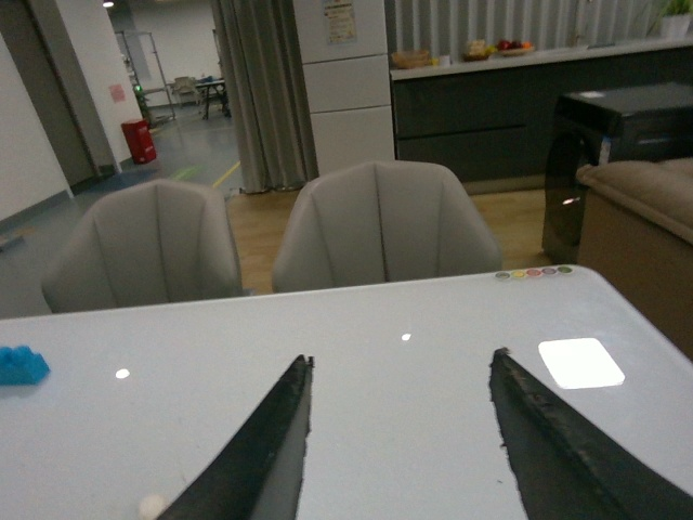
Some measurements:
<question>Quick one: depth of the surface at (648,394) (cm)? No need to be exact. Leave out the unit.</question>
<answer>52</answer>
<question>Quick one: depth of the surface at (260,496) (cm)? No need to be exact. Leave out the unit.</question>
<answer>6</answer>
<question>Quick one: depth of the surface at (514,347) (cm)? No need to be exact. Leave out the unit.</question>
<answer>63</answer>
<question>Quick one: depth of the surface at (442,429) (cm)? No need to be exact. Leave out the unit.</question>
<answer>51</answer>
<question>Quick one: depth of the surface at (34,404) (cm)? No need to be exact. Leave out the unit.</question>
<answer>63</answer>
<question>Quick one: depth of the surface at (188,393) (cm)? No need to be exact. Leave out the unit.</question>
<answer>62</answer>
